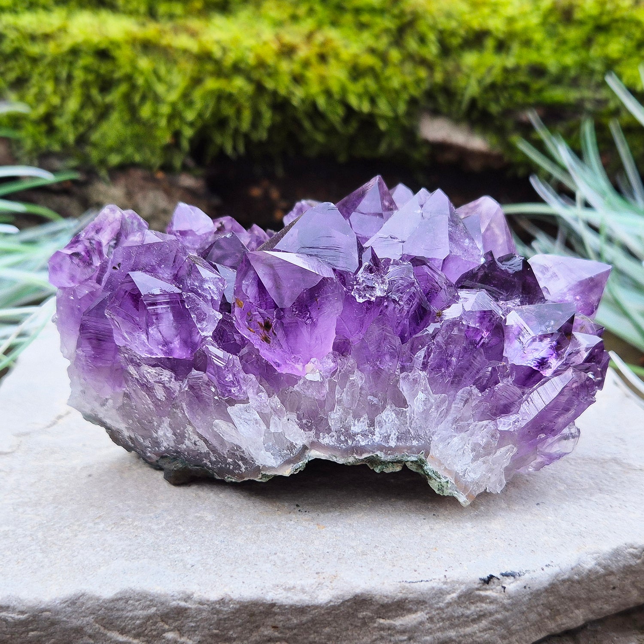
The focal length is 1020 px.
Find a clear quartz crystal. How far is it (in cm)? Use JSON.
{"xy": [332, 338], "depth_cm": 20.8}
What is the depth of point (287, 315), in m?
0.21
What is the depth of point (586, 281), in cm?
22.5
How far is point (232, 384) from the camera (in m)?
0.21
